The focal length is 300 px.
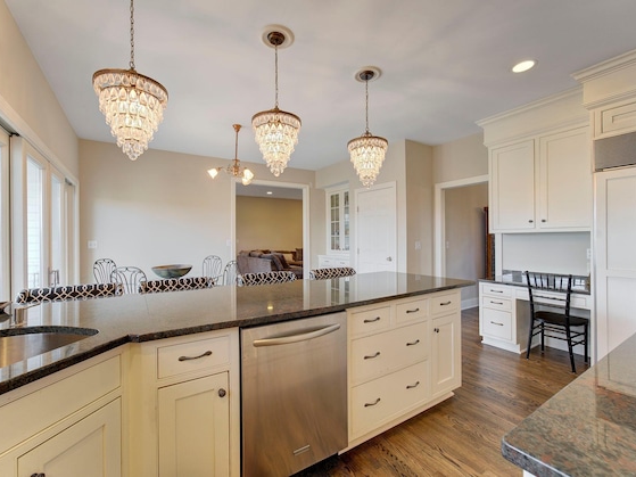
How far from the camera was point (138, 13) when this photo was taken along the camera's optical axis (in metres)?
1.90

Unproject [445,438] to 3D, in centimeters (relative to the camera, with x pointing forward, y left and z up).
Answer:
(194, -82, -129)

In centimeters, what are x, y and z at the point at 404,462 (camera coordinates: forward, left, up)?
(174, -50, -130)

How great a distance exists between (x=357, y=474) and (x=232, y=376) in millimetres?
958

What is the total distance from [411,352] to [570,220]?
238 centimetres

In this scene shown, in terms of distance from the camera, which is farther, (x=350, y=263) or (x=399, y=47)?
(x=350, y=263)

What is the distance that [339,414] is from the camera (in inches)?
67.3

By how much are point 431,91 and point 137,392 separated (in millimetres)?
3300

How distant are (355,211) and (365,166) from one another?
8.88ft

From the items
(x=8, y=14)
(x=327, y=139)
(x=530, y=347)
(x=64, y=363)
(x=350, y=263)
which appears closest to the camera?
(x=64, y=363)

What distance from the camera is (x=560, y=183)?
3163 mm

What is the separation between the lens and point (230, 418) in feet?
4.50

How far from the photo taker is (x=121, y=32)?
81.9 inches

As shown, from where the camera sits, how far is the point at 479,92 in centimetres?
302

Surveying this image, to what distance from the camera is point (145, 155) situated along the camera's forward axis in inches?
186

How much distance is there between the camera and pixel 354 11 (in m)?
1.91

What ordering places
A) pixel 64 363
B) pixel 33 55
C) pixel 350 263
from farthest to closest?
pixel 350 263, pixel 33 55, pixel 64 363

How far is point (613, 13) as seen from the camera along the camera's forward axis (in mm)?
1978

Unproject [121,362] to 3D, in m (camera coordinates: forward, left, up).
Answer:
(1.18, 0.79, -0.50)

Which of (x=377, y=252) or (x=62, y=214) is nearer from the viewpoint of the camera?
(x=62, y=214)

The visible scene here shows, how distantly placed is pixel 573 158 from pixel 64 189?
5.70 meters

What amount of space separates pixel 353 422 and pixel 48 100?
3772 millimetres

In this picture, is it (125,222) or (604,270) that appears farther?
(125,222)
